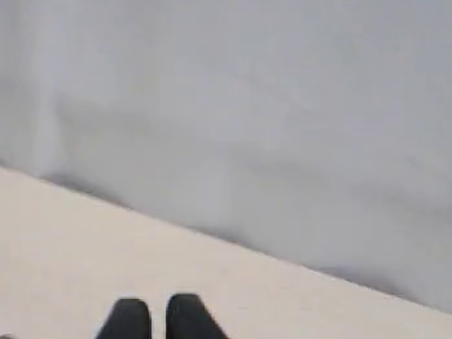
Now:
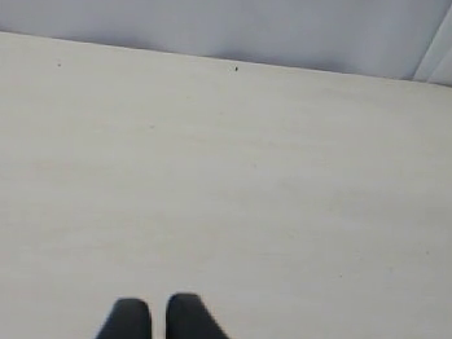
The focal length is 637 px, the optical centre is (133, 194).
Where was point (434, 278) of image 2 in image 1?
out of view
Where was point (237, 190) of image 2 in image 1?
out of view
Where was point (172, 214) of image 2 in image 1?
out of view
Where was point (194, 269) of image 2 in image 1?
out of view
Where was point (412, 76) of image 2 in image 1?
out of view
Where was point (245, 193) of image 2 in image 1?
out of view
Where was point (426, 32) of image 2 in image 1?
out of view
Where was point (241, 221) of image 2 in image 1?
out of view
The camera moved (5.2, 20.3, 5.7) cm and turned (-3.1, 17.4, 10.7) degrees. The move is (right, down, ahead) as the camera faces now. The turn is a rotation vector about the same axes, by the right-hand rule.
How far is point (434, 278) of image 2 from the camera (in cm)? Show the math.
In image 1: out of view, so can't triangulate
Depth ~ 43.5 cm
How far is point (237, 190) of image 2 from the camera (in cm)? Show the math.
In image 1: out of view, so can't triangulate
Depth ~ 49.0 cm
